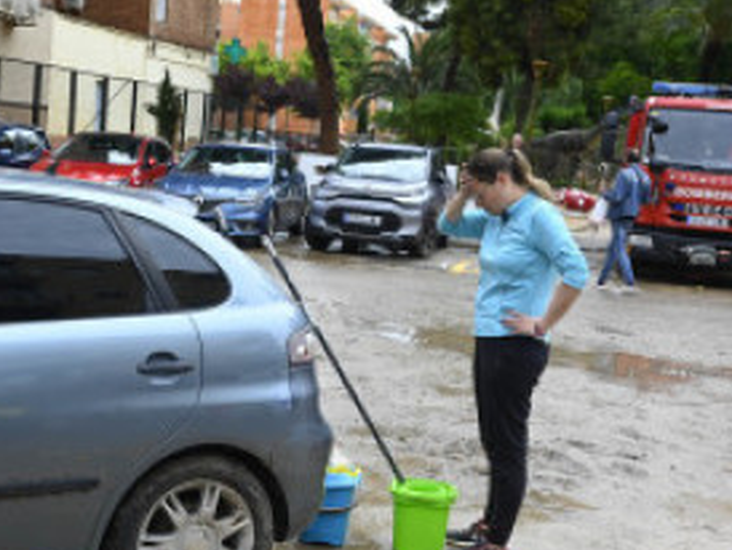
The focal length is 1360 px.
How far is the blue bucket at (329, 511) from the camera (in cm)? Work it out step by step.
Edges: (344, 464), (321, 547)
Actual size: about 37.7 cm
Size in the image = sqrt((344 - 321)^2 + (547 - 464)^2) = 86 px
Depth = focal length * actual size / size in the image = 1360 * 37.7 / 86 = 596.2 cm
